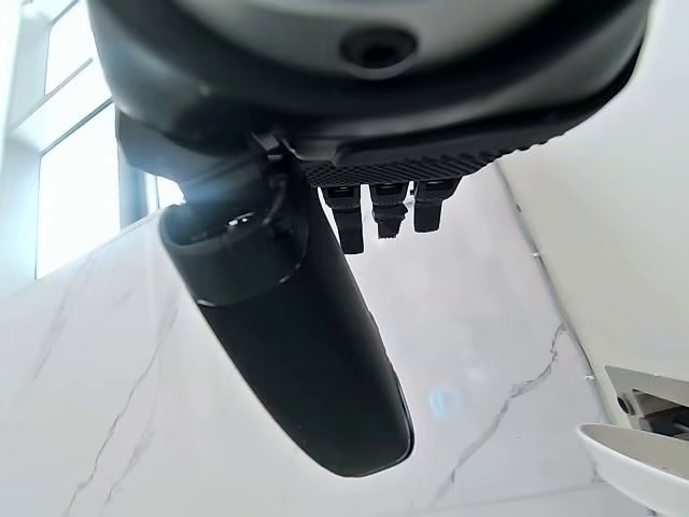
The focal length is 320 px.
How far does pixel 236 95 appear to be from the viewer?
2.04 inches

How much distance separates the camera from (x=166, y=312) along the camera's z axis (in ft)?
2.911

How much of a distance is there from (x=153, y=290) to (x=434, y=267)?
0.771 meters

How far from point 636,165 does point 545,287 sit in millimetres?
302

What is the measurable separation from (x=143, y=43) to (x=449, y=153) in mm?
56

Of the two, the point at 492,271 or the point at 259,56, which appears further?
the point at 492,271

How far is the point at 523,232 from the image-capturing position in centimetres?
61.2

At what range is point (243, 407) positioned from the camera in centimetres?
74.3

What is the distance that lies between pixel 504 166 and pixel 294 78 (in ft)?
2.299

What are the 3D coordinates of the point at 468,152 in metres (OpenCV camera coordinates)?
(0.026, -0.025, 0.068)

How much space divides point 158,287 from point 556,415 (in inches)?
38.21

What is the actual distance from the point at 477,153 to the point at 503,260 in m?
0.615

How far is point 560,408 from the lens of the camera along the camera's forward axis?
538 mm

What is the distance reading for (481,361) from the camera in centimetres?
60.0

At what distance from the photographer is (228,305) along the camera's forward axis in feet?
0.222

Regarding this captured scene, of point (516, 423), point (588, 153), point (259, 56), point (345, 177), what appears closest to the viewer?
point (259, 56)

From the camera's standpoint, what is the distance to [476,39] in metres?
0.049

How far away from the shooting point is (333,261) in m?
0.073

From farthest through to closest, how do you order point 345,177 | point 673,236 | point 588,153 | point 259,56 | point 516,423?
point 516,423 → point 588,153 → point 673,236 → point 345,177 → point 259,56

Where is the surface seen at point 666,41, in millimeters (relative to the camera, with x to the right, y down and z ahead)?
(226, -159, 218)

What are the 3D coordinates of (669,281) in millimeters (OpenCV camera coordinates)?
(341, 12, 336)

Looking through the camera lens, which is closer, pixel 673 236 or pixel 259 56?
pixel 259 56

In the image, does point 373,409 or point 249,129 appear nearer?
point 249,129
